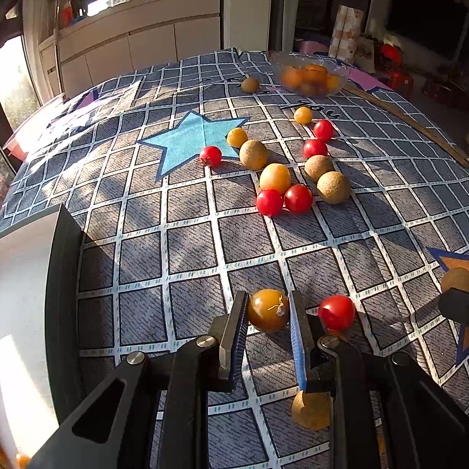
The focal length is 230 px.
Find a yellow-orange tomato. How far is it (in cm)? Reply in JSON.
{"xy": [268, 312], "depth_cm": 10.7}
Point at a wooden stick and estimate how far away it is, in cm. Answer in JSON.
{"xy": [409, 121], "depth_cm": 29.5}
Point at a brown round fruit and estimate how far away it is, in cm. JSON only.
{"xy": [311, 409], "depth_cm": 8.7}
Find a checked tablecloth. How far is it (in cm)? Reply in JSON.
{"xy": [192, 226], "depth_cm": 16.4}
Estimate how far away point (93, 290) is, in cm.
12.8
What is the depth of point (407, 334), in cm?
12.8
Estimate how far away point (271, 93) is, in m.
0.300
